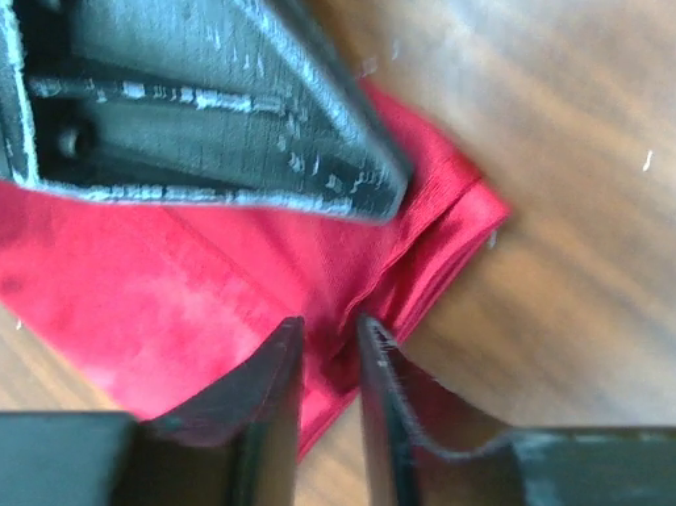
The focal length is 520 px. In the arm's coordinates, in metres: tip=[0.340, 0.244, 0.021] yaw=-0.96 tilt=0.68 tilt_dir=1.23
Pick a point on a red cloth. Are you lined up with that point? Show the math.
Red cloth: pixel (155, 297)
Going straight down, the gripper lands at: (332, 324)
Gap right in the picture ≈ -0.073 m
Gap up in the picture ≈ -0.007 m (as if seen from straight overhead; perspective puts the point's pixel above the landing spot)
Picture right, in the arm's axes = (cos(yaw), sin(yaw)) = (cos(-0.96), sin(-0.96)) = (0.574, -0.819)
Picture up, in the arm's axes = (-sin(yaw), cos(yaw)) = (0.819, 0.574)
Move = gap right × picture right + gap up × picture up = -0.073 × (0.574, -0.819) + (-0.007) × (0.819, 0.574) = (-0.048, 0.056) m
New position = tip + move = (0.340, 0.244) + (-0.048, 0.056) = (0.292, 0.300) m
Distance to move = √((-0.048)² + 0.056²) = 0.074 m
Lined up (within 0.02 m)? 0.074 ≥ 0.02, so no
